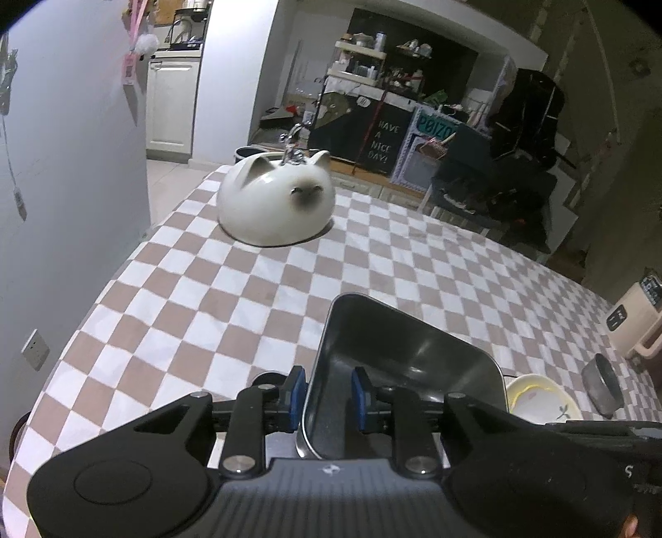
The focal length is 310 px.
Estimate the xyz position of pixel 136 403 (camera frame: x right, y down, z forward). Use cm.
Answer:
(-17.0, 8.9, 22.2)

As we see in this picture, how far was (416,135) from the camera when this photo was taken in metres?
1.728

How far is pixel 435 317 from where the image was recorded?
1.325 ft

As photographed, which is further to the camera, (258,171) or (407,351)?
(258,171)

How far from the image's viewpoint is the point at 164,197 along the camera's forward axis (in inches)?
64.84

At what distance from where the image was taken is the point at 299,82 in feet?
6.133

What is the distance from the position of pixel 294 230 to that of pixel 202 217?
145mm

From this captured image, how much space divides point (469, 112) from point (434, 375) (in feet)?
7.084

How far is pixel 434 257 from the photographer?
51.0cm

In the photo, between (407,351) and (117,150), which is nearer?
(407,351)

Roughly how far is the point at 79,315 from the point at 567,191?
290.6cm

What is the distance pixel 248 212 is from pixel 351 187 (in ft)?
5.959

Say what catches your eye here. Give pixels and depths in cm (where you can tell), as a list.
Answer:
- beige appliance (633, 319)
- checkered table (248, 290): 35.0 cm
- white cat-faced bowl (275, 199): 36.4 cm
- dark grey cup (602, 385)
- rectangular steel tray (410, 352): 19.8 cm

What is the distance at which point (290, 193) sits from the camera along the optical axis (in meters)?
0.369

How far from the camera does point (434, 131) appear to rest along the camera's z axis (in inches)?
66.36

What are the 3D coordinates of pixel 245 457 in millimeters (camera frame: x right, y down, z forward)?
(-19, 35, 62)

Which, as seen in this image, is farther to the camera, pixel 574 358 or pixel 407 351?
pixel 574 358

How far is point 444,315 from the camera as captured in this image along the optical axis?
1.355 feet
